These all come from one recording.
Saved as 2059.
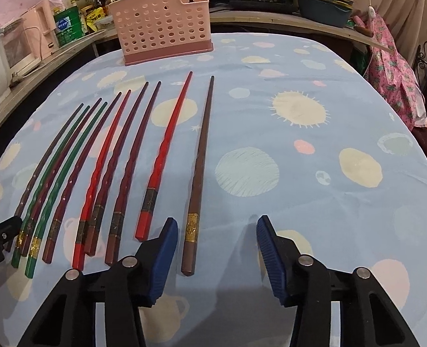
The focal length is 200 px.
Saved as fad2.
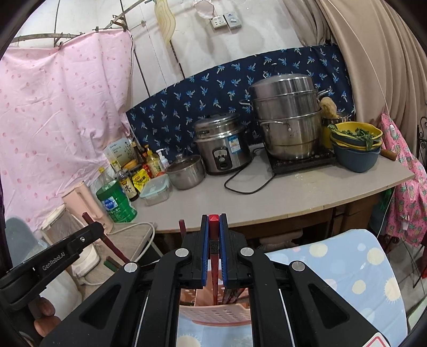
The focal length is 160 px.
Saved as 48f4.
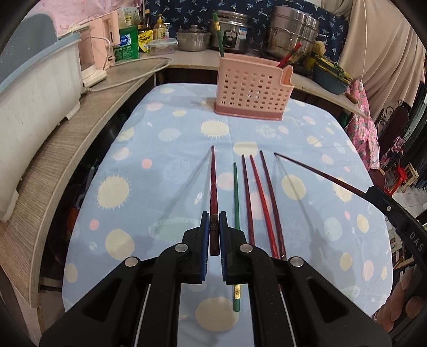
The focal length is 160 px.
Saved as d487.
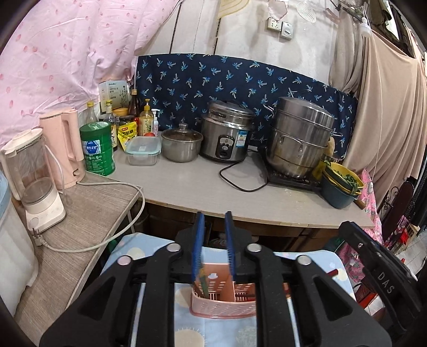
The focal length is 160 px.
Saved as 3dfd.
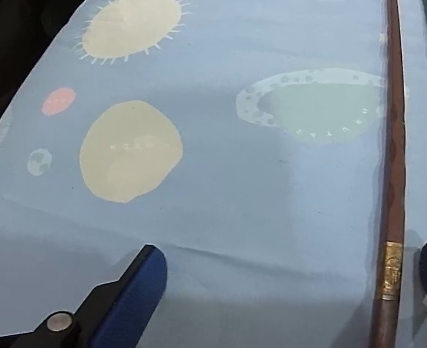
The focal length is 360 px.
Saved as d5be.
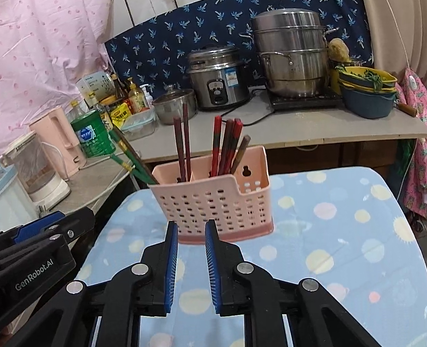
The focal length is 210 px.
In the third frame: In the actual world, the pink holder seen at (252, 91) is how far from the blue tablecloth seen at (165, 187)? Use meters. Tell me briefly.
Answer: roughly 0.280 meters
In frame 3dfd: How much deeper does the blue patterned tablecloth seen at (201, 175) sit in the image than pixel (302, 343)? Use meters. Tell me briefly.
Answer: Approximately 0.036 meters.
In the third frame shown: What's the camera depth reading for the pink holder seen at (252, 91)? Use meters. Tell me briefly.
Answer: It's roughly 0.335 meters from the lens.
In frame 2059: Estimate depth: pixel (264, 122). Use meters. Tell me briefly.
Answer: I'd say 0.190 meters.
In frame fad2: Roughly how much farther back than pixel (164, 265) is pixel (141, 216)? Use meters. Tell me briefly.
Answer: 0.618 meters behind.
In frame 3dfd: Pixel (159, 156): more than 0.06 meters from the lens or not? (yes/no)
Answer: Yes.
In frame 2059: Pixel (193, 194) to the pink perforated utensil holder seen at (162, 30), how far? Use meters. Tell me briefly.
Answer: Looks like 0.330 meters.
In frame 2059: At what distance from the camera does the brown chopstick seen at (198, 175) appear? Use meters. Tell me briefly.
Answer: Roughly 0.156 meters.
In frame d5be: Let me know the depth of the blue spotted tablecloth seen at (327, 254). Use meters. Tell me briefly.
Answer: The camera is 0.296 meters from the blue spotted tablecloth seen at (327, 254).
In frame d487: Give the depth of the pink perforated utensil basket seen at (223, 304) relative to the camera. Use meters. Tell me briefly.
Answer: Approximately 0.174 meters.
